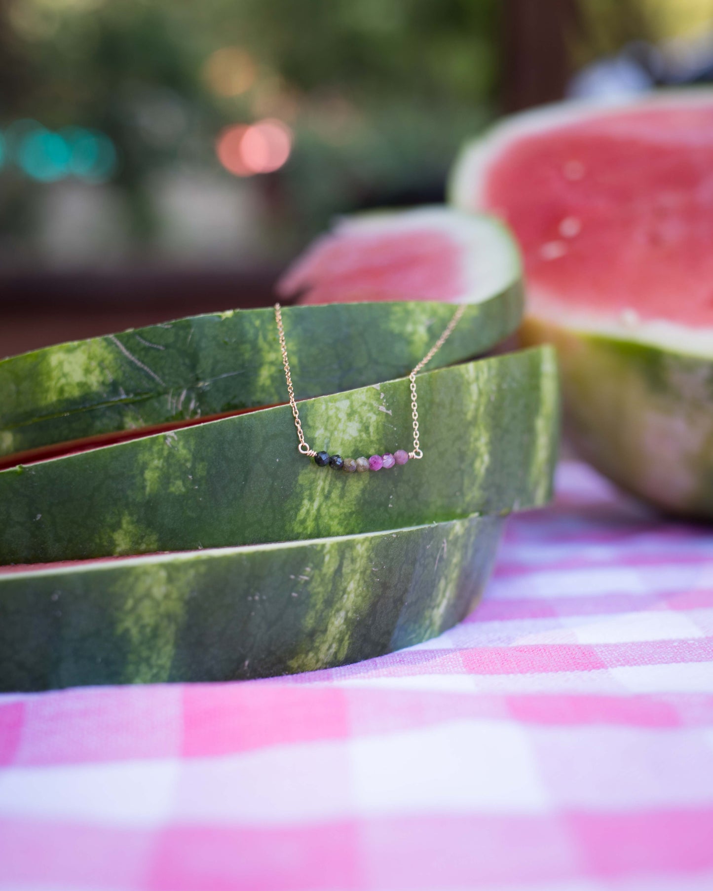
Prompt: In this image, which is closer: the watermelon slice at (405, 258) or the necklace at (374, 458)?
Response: The necklace

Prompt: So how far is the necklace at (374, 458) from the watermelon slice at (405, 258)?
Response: Roughly 112 millimeters

